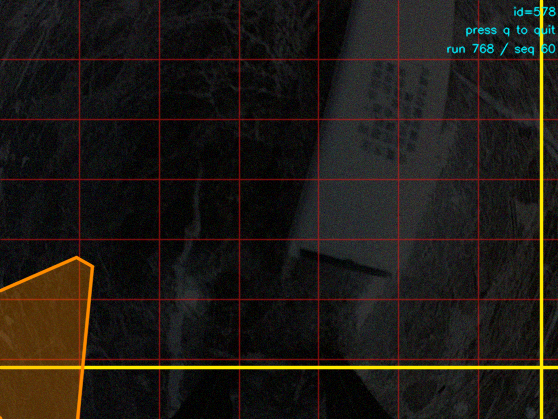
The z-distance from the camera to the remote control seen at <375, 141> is 0.064 m.
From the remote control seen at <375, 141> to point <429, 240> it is 0.048 m.
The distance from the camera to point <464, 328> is 0.093 m.
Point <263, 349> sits 0.094 m from the camera.
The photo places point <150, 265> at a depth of 0.093 m.
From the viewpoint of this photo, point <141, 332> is 0.095 m away.
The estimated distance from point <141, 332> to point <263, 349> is 0.045 m.
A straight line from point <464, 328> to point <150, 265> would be 0.118 m long.
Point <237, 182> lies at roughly 0.091 m from the camera.
